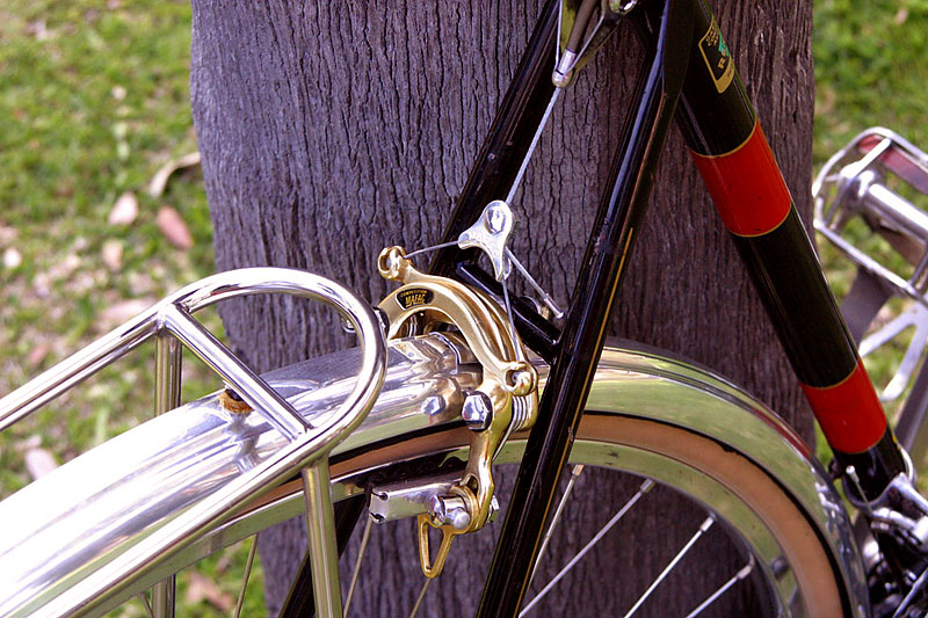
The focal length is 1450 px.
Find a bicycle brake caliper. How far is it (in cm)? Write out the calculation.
Location: (479, 405)
Opposite edges: (451, 280), (481, 525)
Apparent size = sqrt((481 - 451)^2 + (525 - 280)^2) = 247 px
Physical size: about 8.2 cm
Depth = focal length * physical size / apparent size = 1450 * 8.2 / 247 = 48.1 cm
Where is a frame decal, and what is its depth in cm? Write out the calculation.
Location: (717, 57)
Opposite edges: (712, 17), (725, 89)
Apparent size = sqrt((725 - 712)^2 + (89 - 17)^2) = 73 px
Physical size: about 2.6 cm
Depth = focal length * physical size / apparent size = 1450 * 2.6 / 73 = 51.6 cm
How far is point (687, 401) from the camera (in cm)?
54.1
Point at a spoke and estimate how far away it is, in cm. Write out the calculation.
Location: (591, 544)
Opposite edges: (520, 617), (652, 481)
Apparent size = sqrt((652 - 520)^2 + (617 - 481)^2) = 190 px
Physical size: about 7.7 cm
Depth = focal length * physical size / apparent size = 1450 * 7.7 / 190 = 58.8 cm
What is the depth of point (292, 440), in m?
0.426
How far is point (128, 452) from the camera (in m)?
0.455
